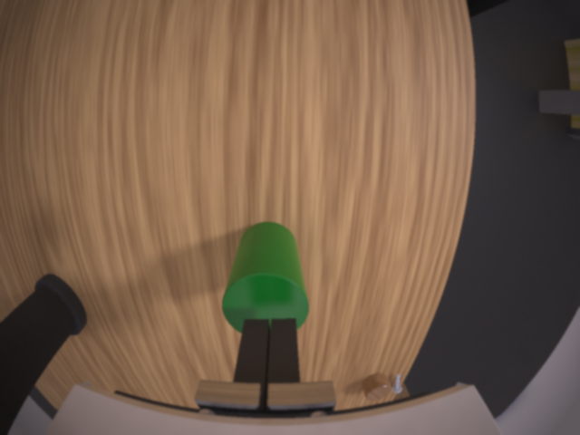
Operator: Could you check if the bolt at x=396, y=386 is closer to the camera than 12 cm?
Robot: no
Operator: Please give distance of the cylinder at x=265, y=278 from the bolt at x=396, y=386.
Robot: About 320 mm.
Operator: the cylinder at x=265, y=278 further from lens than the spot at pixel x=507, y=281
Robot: no
